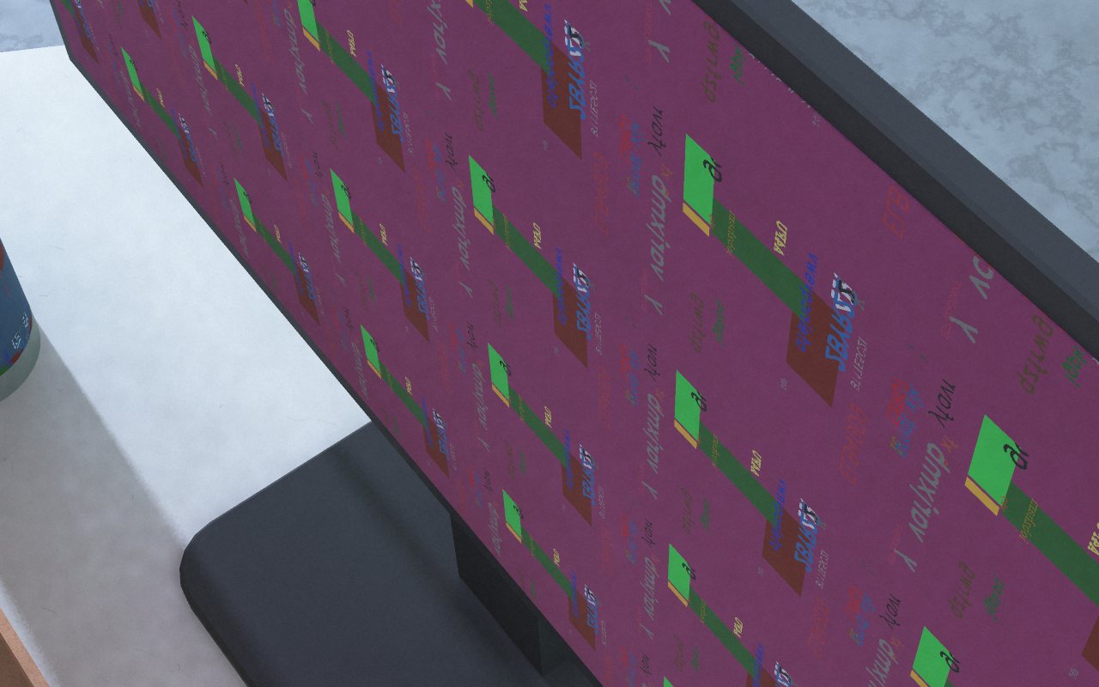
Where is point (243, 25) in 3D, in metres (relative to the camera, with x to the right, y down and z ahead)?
(-0.091, -0.094, 0.571)

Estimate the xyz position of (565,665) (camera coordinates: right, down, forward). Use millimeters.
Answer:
(6, 123, 735)

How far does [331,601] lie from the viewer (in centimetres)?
75.4

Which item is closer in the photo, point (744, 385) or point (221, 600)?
point (744, 385)

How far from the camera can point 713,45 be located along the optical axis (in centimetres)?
33.9

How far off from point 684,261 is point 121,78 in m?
0.405

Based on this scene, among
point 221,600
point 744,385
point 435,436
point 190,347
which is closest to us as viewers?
point 744,385

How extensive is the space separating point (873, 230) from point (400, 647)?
1.478 feet

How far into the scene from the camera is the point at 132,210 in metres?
0.882

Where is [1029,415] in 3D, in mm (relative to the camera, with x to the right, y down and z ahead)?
(79, 12, 316)

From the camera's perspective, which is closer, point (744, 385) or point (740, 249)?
point (740, 249)

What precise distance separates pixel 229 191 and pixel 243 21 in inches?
5.26

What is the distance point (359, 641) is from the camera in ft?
2.438

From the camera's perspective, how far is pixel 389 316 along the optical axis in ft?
1.988

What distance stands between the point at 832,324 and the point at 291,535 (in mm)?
449

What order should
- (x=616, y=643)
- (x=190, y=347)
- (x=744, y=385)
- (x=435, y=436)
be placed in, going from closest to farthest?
(x=744, y=385) → (x=616, y=643) → (x=435, y=436) → (x=190, y=347)

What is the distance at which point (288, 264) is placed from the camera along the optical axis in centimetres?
67.9

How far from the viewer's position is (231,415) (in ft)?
2.679

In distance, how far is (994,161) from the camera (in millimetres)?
1673

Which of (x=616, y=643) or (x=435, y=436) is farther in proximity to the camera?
(x=435, y=436)

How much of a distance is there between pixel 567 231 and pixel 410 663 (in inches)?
13.16

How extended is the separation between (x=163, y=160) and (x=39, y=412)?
5.35 inches

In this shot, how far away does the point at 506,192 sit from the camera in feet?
1.518
